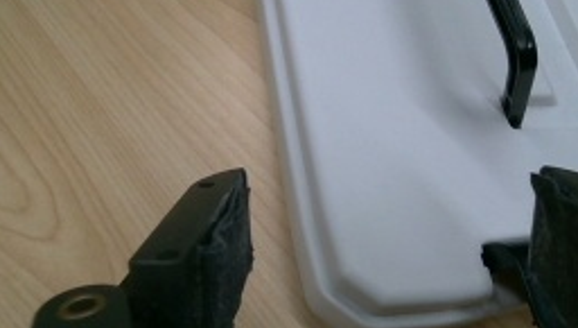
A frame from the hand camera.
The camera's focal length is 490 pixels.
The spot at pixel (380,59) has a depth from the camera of 19.1 centimeters.
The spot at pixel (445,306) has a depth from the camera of 15.4 centimeters.
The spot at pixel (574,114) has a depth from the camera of 20.0 centimeters.
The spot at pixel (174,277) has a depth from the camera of 7.0 centimeters.
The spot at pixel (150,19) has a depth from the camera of 21.6 centimeters.
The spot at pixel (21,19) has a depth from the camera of 20.6 centimeters.
